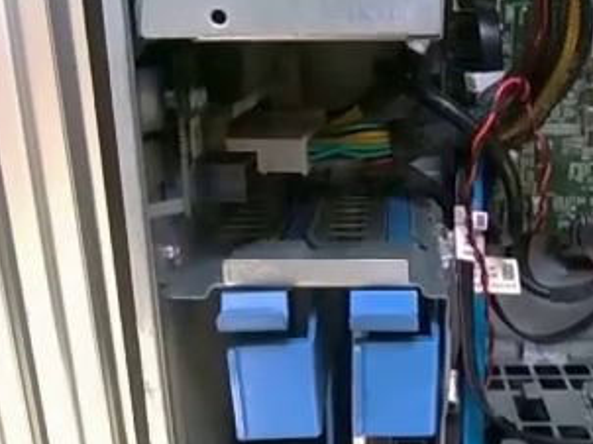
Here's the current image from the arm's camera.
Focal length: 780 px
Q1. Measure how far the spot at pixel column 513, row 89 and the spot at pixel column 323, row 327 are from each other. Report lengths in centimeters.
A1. 10.7 centimetres

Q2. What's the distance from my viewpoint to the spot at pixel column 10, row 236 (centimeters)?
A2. 35.2 centimetres

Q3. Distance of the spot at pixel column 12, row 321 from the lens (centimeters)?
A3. 35.9 centimetres

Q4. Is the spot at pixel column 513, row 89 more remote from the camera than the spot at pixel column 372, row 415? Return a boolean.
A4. true

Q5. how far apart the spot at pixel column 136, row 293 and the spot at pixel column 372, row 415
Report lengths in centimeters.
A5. 6.5 centimetres

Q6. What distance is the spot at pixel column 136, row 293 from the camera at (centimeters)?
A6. 18.1 centimetres

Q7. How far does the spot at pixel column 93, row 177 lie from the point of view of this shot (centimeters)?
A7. 34.2 centimetres

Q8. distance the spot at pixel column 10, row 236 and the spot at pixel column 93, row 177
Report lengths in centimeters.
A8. 4.7 centimetres

